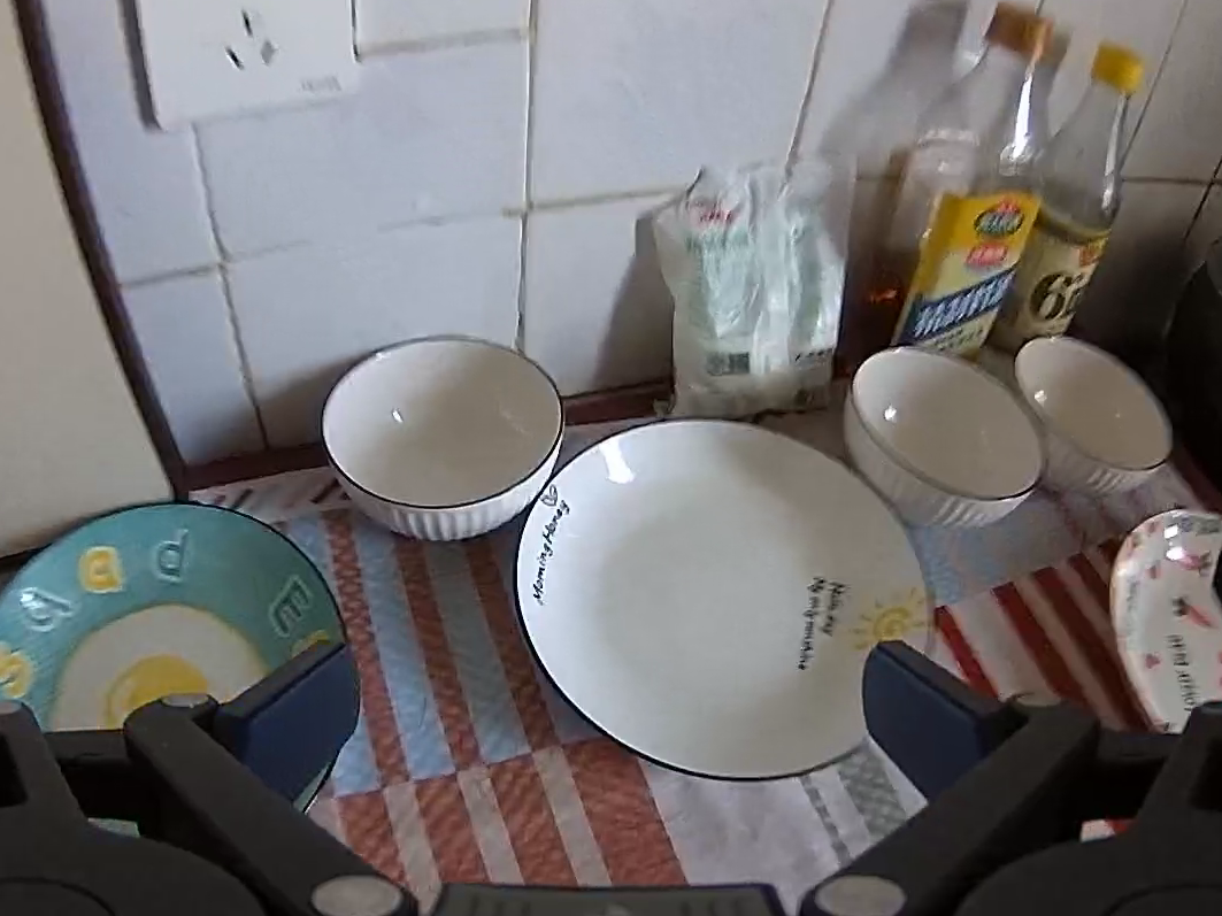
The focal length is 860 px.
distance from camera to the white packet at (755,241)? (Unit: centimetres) 45.3 centimetres, roughly.
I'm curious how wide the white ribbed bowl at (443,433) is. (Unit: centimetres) Just about 11.5 centimetres.
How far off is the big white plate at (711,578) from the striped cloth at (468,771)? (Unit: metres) I get 0.156 metres.
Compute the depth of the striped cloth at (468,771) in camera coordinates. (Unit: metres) 0.351 metres from the camera.
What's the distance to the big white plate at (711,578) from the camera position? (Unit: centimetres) About 42.9 centimetres from the camera.
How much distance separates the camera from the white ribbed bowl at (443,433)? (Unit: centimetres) I'd say 44.5 centimetres.
